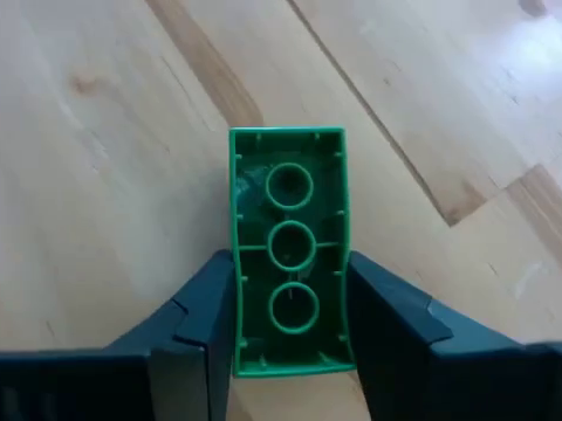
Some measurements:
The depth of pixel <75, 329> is 11.1 centimeters.
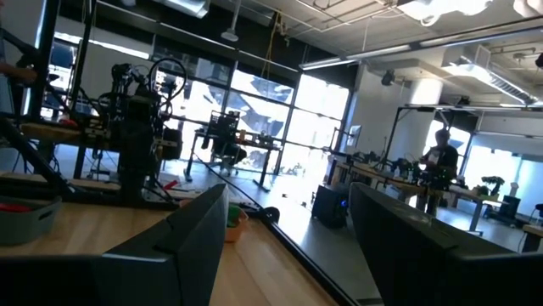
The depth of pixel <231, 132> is 414.8 centimeters.
